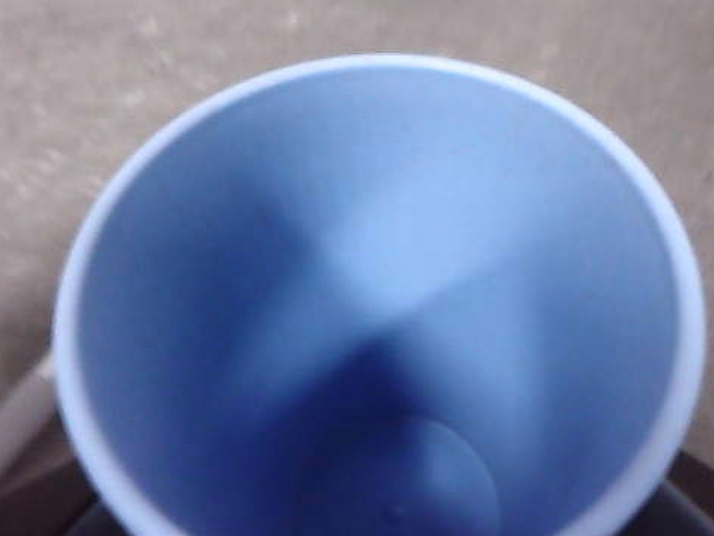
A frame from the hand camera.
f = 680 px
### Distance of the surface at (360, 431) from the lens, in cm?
16 cm

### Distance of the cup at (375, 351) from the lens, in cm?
15 cm

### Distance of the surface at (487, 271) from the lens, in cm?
12 cm

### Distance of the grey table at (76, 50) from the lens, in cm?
47 cm

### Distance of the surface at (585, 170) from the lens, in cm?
9 cm

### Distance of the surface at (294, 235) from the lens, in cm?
12 cm

